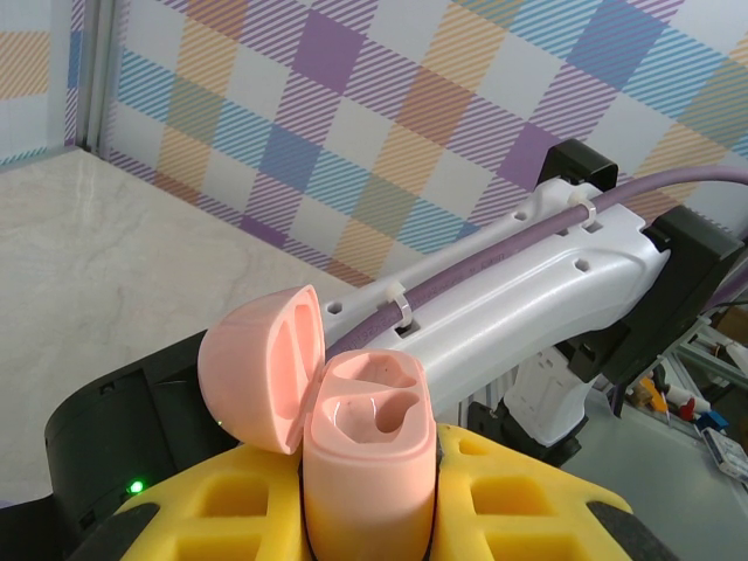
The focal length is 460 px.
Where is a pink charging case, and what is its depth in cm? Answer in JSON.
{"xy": [368, 468], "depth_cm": 6.0}
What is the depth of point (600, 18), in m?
0.592
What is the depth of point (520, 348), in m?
0.182
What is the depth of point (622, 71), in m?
0.615
